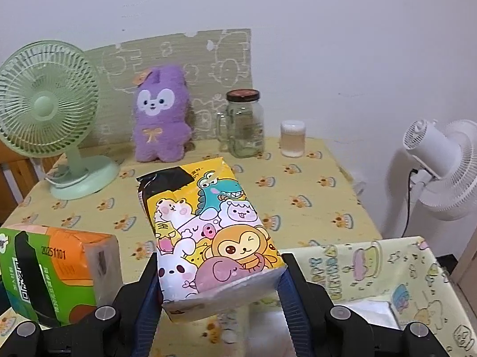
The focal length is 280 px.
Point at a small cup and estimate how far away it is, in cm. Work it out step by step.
Pixel: (294, 138)
Edge pixels: (291, 157), (293, 120)
Size in pixels = sqrt((293 - 291)^2 + (157 - 120)^2) = 37 px
Real size ≈ 8.1 cm
Depth = focal length * real size / size in pixels = 280 * 8.1 / 37 = 61.3 cm
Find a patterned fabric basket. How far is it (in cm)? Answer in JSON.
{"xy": [416, 272], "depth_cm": 21.0}
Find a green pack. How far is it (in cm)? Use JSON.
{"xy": [55, 268], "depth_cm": 9.4}
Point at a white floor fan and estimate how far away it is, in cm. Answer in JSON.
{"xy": [452, 169], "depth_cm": 50.9}
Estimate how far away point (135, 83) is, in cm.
59.2
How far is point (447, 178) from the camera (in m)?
0.522
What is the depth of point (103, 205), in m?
0.484
